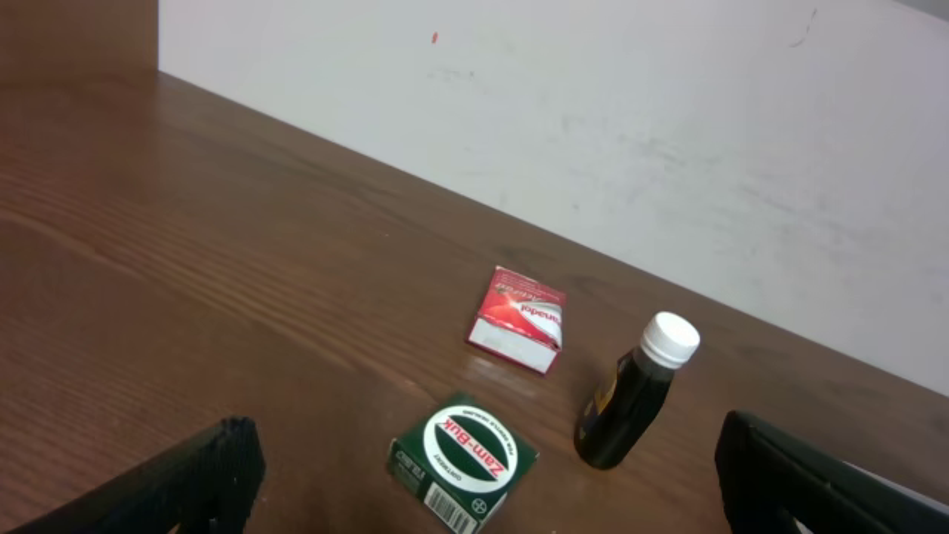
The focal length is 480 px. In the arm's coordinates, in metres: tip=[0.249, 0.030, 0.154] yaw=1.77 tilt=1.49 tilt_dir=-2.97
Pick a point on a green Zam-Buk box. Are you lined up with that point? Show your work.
Green Zam-Buk box: at (460, 459)
Spot straight below the gripper: below the picture
Offset right in the picture ≈ 0.039 m
Offset up in the picture ≈ 0.103 m
Picture right, in the arm's axes = (cos(yaw), sin(yaw)) = (cos(1.77), sin(1.77)) = (-0.198, 0.980)
Picture up, in the arm's axes = (-sin(yaw), cos(yaw)) = (-0.980, -0.198)
Move = offset right * picture right + offset up * picture up = 0.039 * (-0.198, 0.980) + 0.103 * (-0.980, -0.198) = (-0.109, 0.018) m
New position = tip + move = (0.249, 0.030) + (-0.109, 0.018) = (0.140, 0.048) m
Length of the move = sqrt((-0.109)^2 + 0.018^2) = 0.110 m
Lined up (within 0.02 m)? 0.110 >= 0.02, so no
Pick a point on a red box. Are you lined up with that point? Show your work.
Red box: at (515, 328)
Spot straight below the gripper: below the picture
Offset right in the picture ≈ 0.076 m
Offset up in the picture ≈ 0.226 m
Picture right, in the arm's axes = (cos(yaw), sin(yaw)) = (cos(1.77), sin(1.77)) = (-0.198, 0.980)
Picture up, in the arm's axes = (-sin(yaw), cos(yaw)) = (-0.980, -0.198)
Move = offset right * picture right + offset up * picture up = 0.076 * (-0.198, 0.980) + 0.226 * (-0.980, -0.198) = (-0.237, 0.030) m
New position = tip + move = (0.249, 0.030) + (-0.237, 0.030) = (0.012, 0.060) m
Length of the move = sqrt((-0.237)^2 + 0.030^2) = 0.239 m
Lined up (within 0.02 m)? 0.239 >= 0.02, so no
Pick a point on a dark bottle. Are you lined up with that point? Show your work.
Dark bottle: at (620, 410)
Spot straight below the gripper: below the picture
Offset right in the picture ≈ 0.135 m
Offset up in the picture ≈ 0.147 m
Picture right, in the arm's axes = (cos(yaw), sin(yaw)) = (cos(1.77), sin(1.77)) = (-0.198, 0.980)
Picture up, in the arm's axes = (-sin(yaw), cos(yaw)) = (-0.980, -0.198)
Move = offset right * picture right + offset up * picture up = 0.135 * (-0.198, 0.980) + 0.147 * (-0.980, -0.198) = (-0.171, 0.103) m
New position = tip + move = (0.249, 0.030) + (-0.171, 0.103) = (0.078, 0.133) m
Length of the move = sqrt((-0.171)^2 + 0.103^2) = 0.200 m
Lined up (within 0.02 m)? 0.200 >= 0.02, so no
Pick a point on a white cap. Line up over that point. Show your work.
White cap: at (670, 335)
Spot straight below the gripper: below the picture
Offset right in the picture ≈ 0.137 m
Offset up in the picture ≈ 0.153 m
Picture right, in the arm's axes = (cos(yaw), sin(yaw)) = (cos(1.77), sin(1.77)) = (-0.198, 0.980)
Picture up, in the arm's axes = (-sin(yaw), cos(yaw)) = (-0.980, -0.198)
Move = offset right * picture right + offset up * picture up = 0.137 * (-0.198, 0.980) + 0.153 * (-0.980, -0.198) = (-0.177, 0.104) m
New position = tip + move = (0.249, 0.030) + (-0.177, 0.104) = (0.072, 0.134) m
Length of the move = sqrt((-0.177)^2 + 0.104^2) = 0.205 m
Already lined up (within 0.02 m)? 0.205 >= 0.02, so no
